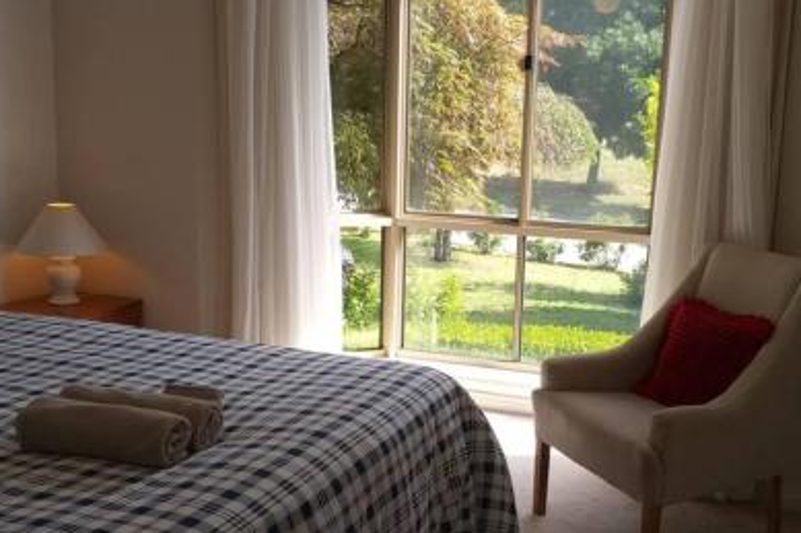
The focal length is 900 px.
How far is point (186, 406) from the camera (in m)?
1.961
